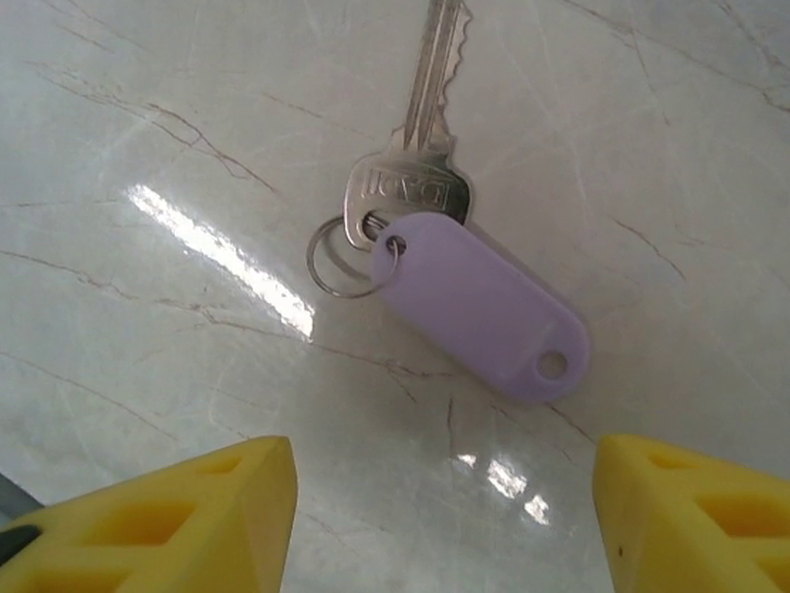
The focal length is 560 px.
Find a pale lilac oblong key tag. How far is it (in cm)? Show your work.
Position in the image: (455, 287)
Endpoints: (381, 234), (577, 381)
Size in pixels = sqrt((577 - 381)^2 + (381 - 234)^2) = 245 px
Actual size: about 4.9 cm
Distance = focal length * actual size / size in pixels = 560 * 4.9 / 245 = 11.2 cm
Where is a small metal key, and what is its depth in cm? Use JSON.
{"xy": [407, 179], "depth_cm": 11.1}
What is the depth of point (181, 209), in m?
0.116
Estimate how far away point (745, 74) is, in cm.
10.2
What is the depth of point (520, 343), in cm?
11.1
